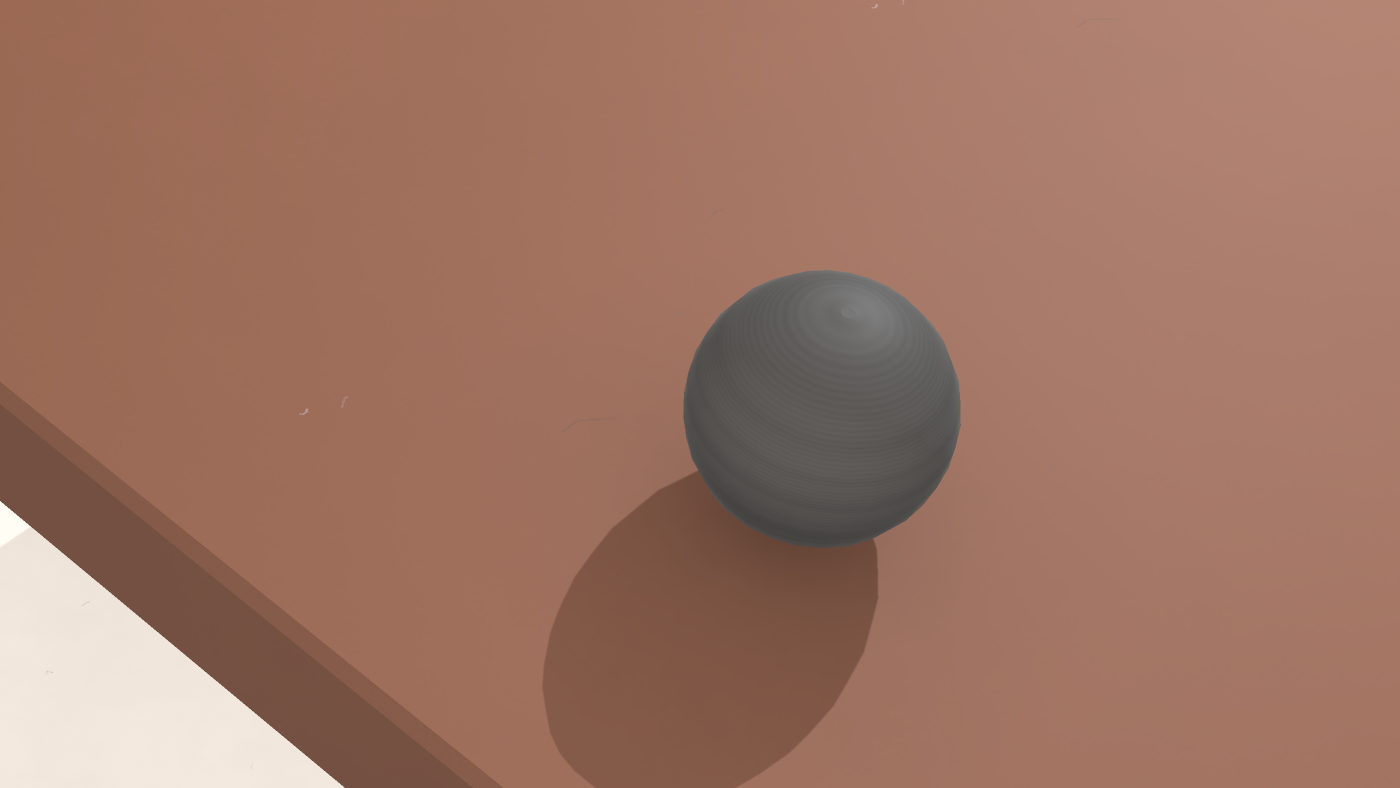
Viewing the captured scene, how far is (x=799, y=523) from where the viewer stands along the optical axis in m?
0.37

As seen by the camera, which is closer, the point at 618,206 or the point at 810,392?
the point at 810,392

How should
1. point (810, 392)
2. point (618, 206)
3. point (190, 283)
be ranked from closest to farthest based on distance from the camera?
point (810, 392), point (190, 283), point (618, 206)

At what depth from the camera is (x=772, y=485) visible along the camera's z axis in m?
0.36

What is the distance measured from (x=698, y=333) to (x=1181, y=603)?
9.2cm

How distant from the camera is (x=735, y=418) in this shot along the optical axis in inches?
14.25

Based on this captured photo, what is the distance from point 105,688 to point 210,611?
107.9 centimetres

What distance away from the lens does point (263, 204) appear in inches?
16.58

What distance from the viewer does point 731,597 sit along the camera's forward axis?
14.89 inches

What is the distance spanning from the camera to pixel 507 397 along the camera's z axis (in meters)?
0.40

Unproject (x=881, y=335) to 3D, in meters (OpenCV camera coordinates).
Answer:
(0.027, -0.009, 0.362)

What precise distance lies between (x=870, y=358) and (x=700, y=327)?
0.06 metres

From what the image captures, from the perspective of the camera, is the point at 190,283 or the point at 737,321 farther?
the point at 190,283

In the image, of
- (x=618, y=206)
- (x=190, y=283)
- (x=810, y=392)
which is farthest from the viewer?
(x=618, y=206)

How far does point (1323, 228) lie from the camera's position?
1.503 ft

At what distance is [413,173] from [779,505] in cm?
10.8

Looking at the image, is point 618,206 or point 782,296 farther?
point 618,206

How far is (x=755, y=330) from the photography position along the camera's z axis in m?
0.36

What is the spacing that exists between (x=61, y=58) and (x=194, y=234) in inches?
1.99

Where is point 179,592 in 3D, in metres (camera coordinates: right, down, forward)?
(-0.081, 0.031, 0.379)

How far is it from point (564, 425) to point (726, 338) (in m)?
0.04

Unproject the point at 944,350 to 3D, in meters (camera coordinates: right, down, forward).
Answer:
(0.037, -0.007, 0.372)

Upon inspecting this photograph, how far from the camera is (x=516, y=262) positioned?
1.380ft
